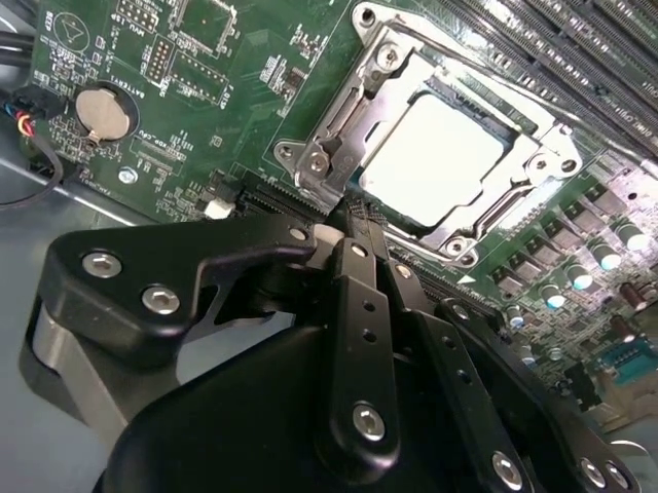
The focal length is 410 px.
the square silver cpu cover near column 350, row 114 depth estimate (inches) = 5.7
est. distance the round silver coin battery near column 103, row 112 to the pale beige-silver square cpu near column 437, row 155 (inches) = 4.9
less depth (the surface at column 522, row 468 vs the round silver coin battery near column 103, row 112) = surface at column 522, row 468
depth of the green circuit board near column 226, row 123 (inches) = 6.2
line length the surface at column 514, row 119 to the square silver cpu cover near column 350, row 114 (inches) = 2.3
camera depth of the pale beige-silver square cpu near column 437, row 155 (inches) = 5.9
farthest of the surface at column 559, row 293 and the surface at column 342, row 202 = surface at column 559, row 293
the surface at column 514, row 119 camera range (inches) = 5.7
